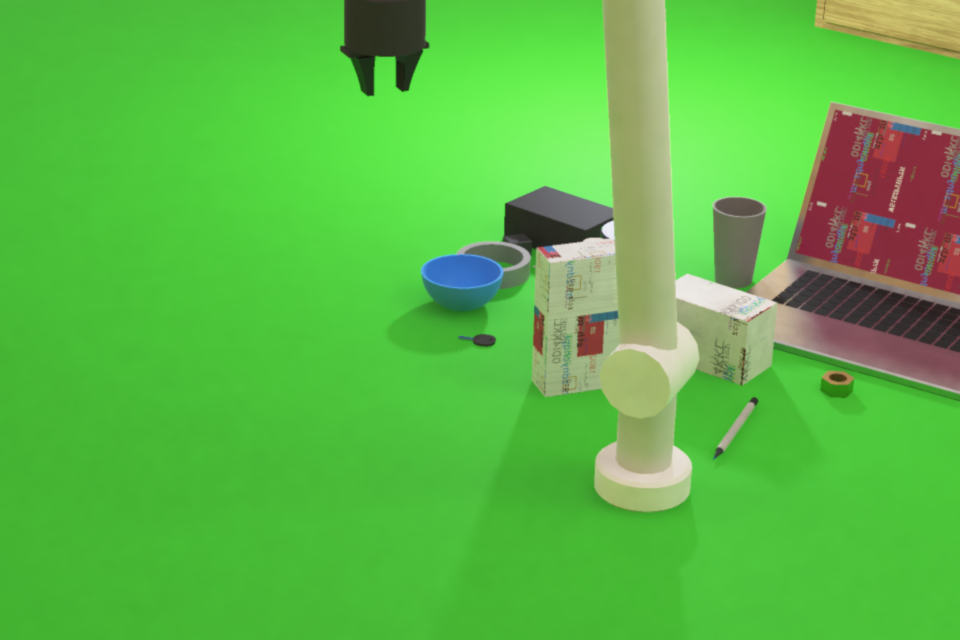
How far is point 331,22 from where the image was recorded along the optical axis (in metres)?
3.408

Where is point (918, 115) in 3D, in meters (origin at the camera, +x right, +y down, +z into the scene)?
(0.682, -0.318, 3.038)

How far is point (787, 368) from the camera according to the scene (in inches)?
88.86

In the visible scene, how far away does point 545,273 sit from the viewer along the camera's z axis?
212.7cm

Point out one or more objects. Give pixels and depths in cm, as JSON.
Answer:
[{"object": "box", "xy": [727, 328], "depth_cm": 220.1}, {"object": "key", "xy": [480, 340], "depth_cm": 229.9}]

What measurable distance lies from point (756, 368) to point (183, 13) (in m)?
1.585

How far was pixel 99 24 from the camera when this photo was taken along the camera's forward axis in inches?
132.74

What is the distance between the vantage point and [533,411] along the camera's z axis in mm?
2152

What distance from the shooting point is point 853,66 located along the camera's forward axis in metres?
3.247

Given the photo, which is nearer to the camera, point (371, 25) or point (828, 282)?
point (371, 25)

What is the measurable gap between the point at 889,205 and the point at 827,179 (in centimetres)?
8.9

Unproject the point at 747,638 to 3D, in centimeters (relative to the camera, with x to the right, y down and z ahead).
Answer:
(24.3, 28.9, 177.4)

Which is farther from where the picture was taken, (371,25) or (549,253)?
(549,253)

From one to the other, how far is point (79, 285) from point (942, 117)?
1386 millimetres

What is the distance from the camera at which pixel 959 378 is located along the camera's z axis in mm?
2217

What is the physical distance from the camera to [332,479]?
6.602 ft

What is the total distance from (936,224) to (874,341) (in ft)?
0.703
